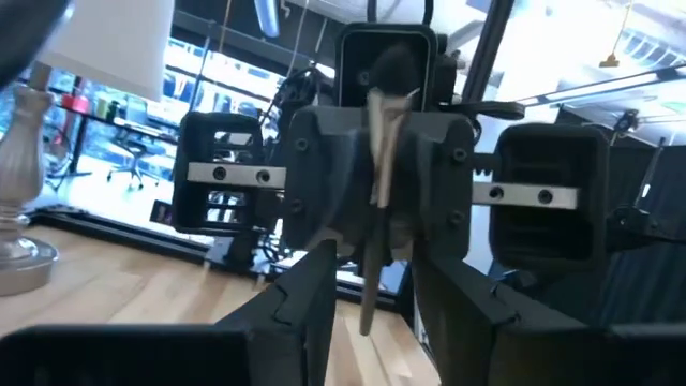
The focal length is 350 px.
**I want to know how far pixel (440,263) is from the camera. A rough figure will do. Don't use digits.**
Nine centimetres

**Which has the lower depth value, pixel (47,84) or pixel (568,234)?**
Pixel (568,234)

**Report the depth value at pixel (243,36). A rough figure will do. Don't use digits.**
Three hundred ninety-two centimetres

**Find the depth of pixel (242,295). A rough figure will do. Don't use digits.**
Sixty centimetres

